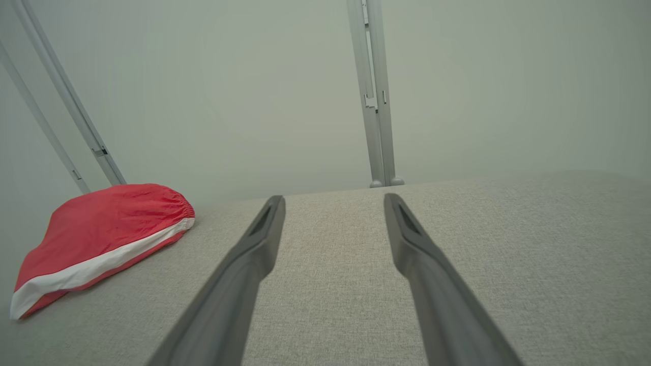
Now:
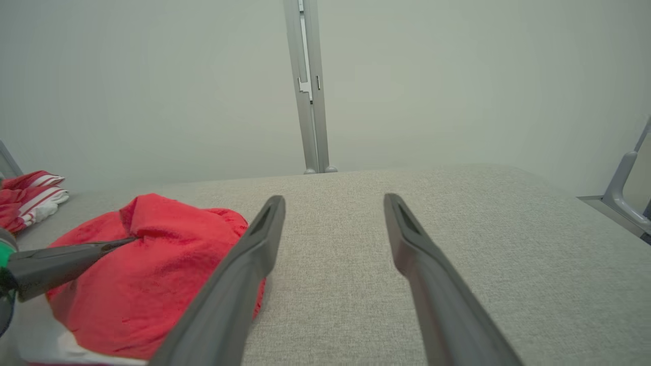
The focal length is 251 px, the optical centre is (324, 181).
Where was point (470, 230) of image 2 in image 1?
[575, 244]
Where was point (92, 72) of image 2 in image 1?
[187, 105]
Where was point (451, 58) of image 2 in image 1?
[528, 59]
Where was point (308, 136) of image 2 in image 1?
[374, 149]
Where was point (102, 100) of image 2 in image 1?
[195, 127]
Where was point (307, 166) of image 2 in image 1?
[373, 178]
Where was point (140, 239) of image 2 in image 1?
hidden
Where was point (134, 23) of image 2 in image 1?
[220, 60]
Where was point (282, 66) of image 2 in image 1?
[349, 84]
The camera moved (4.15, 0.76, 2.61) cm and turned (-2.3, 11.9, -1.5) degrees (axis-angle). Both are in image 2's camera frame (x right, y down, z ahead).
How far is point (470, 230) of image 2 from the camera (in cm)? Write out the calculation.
Match in image 1: (575, 244)
Lens distortion: too large to triangulate
Estimated depth ≈ 28.9 cm
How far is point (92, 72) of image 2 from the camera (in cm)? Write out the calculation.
Match in image 1: (187, 105)
Lens distortion: too large to triangulate
Estimated depth ≈ 63.9 cm
